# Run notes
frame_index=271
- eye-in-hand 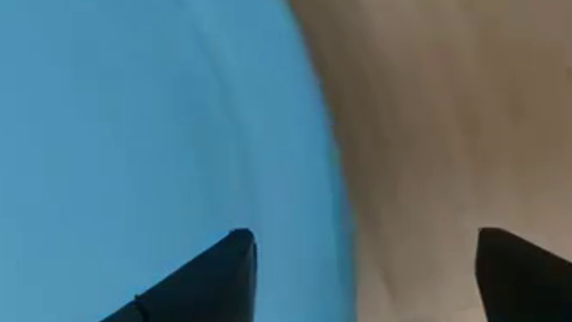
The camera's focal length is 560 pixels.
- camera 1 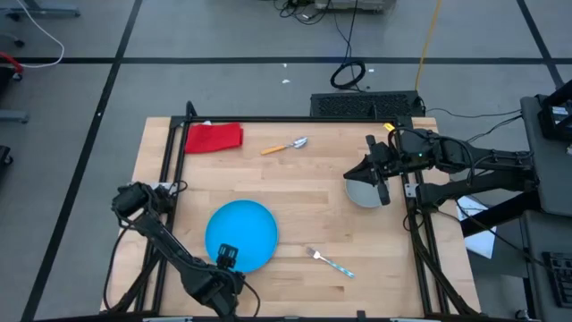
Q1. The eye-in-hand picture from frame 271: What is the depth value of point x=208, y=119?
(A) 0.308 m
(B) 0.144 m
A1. B

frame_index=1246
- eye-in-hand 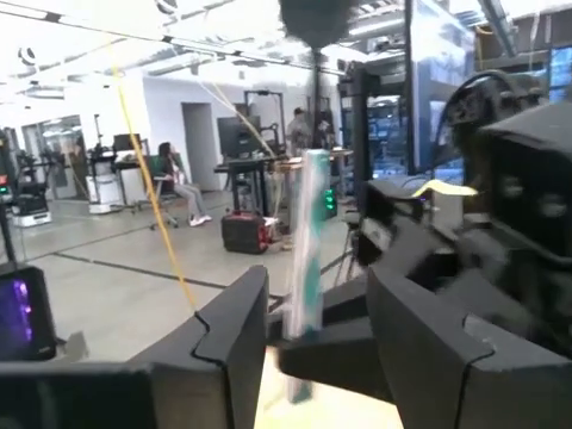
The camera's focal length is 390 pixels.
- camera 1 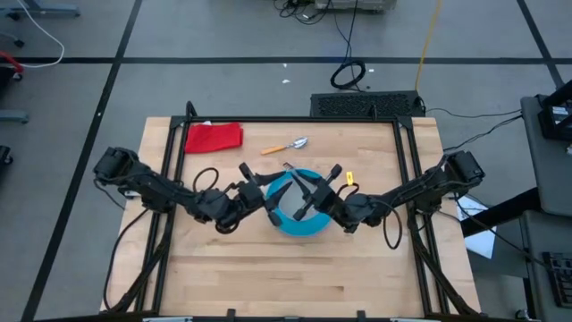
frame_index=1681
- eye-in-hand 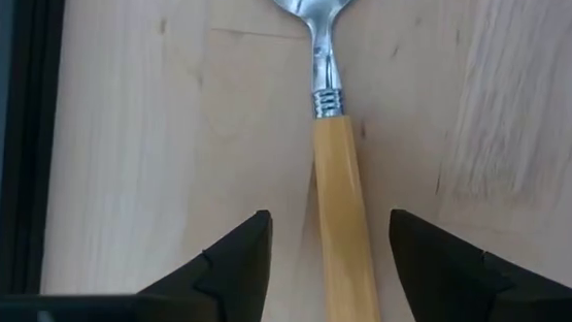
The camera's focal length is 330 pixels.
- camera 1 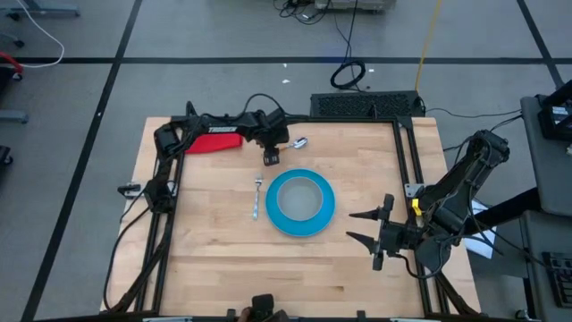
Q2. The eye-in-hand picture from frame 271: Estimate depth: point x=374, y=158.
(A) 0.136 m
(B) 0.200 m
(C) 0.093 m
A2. A

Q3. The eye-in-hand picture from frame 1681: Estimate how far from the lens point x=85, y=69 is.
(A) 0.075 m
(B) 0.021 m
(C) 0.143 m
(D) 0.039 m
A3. C

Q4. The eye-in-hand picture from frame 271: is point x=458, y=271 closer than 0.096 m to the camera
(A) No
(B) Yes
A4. A

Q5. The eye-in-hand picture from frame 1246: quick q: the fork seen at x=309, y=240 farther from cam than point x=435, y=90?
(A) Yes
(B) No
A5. B

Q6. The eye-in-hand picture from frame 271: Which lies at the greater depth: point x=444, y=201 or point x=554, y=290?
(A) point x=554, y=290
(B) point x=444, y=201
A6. B

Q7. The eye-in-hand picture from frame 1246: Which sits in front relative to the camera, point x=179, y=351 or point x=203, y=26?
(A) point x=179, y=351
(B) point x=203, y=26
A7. A

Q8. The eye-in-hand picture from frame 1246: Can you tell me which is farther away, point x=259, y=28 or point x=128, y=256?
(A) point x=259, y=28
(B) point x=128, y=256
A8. A

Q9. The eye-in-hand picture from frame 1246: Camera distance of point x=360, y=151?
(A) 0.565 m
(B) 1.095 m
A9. B

